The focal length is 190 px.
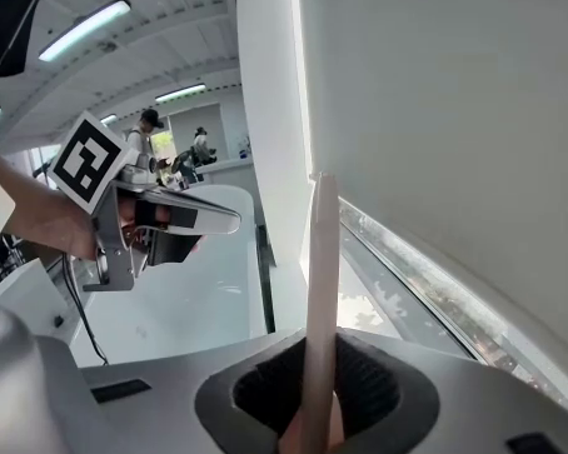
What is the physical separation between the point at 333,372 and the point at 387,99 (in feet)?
0.79

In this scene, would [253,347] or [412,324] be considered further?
[412,324]

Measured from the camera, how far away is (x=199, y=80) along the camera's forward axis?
4550 mm

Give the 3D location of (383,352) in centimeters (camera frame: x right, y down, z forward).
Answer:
(4.1, 5.5, 6.5)

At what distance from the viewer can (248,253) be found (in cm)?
59.4

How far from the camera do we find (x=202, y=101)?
5.32m

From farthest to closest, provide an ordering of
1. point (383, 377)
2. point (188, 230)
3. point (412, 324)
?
point (412, 324)
point (188, 230)
point (383, 377)

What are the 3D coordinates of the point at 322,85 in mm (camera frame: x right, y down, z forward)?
(69, -299, 342)

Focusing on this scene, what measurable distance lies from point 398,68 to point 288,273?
62.2 centimetres

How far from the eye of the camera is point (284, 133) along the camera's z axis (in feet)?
1.77

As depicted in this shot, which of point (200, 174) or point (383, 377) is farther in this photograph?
point (200, 174)

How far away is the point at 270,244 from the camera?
26.86 inches

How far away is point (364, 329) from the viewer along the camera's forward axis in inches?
15.15

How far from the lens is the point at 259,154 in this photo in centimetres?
55.8

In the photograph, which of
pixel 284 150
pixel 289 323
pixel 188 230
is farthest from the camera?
pixel 284 150

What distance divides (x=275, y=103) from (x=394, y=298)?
622mm

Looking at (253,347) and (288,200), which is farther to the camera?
(288,200)

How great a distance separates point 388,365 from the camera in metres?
0.05

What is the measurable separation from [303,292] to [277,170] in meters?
0.38

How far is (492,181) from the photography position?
0.242 ft

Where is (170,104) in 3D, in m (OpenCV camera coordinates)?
(-3.687, -3.802, 5.157)

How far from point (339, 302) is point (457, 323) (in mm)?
301

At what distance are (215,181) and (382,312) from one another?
1.66 metres
